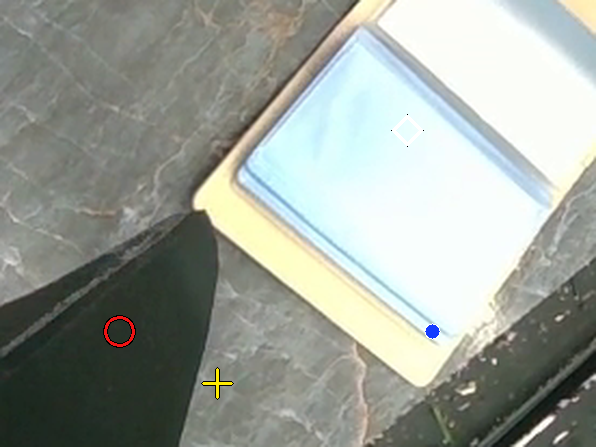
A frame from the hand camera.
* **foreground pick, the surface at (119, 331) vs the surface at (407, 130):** surface at (119, 331)
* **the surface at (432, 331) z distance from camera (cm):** 32.4
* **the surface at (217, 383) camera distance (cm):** 31.9
